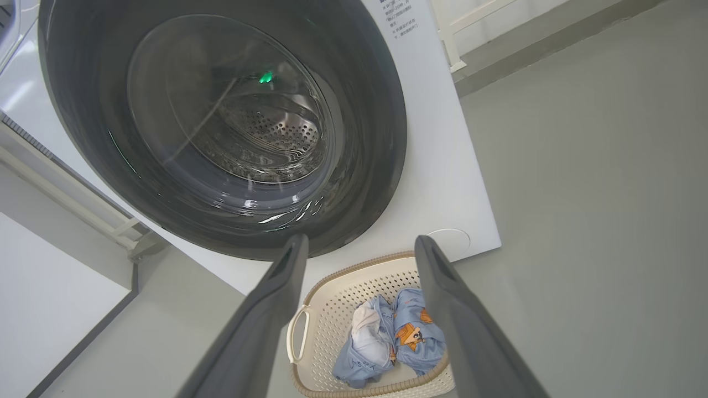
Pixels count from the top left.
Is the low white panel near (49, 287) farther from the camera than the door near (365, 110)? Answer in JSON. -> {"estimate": true}
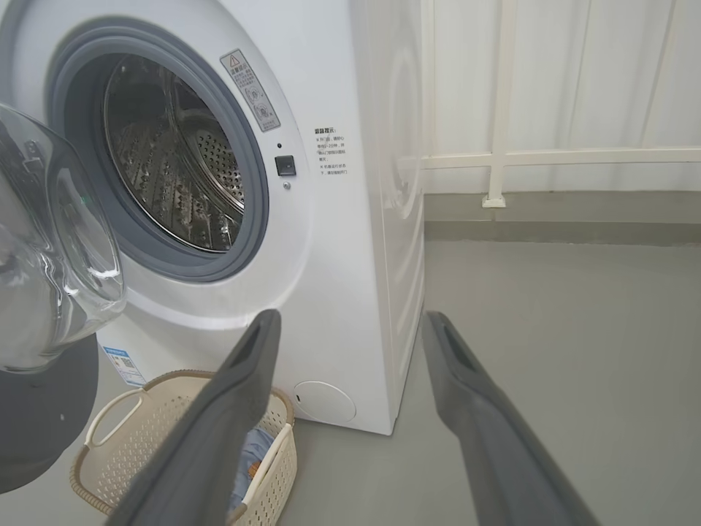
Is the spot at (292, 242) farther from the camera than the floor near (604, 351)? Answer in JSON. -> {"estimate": false}
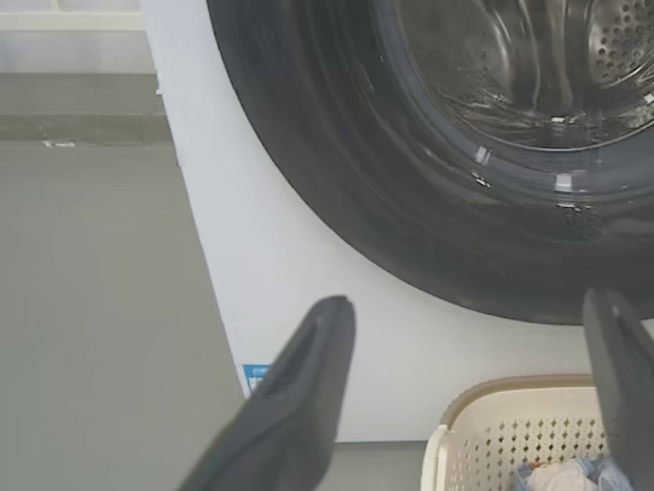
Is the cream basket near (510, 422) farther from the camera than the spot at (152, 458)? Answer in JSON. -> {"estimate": false}
